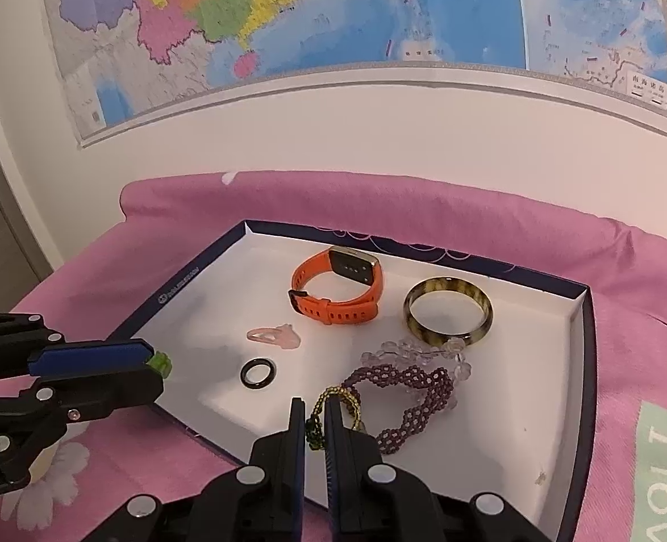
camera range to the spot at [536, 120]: 236 mm
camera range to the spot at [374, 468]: 74 mm
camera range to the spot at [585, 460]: 106 mm
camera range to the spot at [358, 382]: 180 mm
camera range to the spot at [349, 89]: 301 mm
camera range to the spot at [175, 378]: 212 mm
